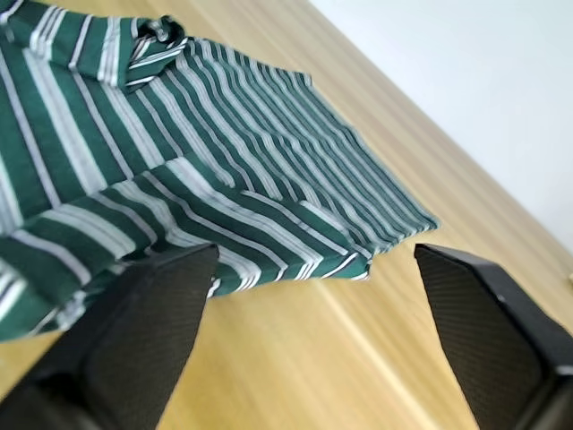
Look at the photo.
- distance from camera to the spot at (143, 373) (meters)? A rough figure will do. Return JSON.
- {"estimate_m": 0.07}
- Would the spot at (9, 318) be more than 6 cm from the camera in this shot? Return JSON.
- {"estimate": true}
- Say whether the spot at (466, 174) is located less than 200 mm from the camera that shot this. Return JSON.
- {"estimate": false}
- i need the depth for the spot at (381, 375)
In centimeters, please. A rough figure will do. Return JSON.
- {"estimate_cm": 19}
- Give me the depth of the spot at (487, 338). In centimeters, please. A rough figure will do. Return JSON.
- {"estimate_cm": 6}
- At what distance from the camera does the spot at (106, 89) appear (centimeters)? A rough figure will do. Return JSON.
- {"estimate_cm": 20}
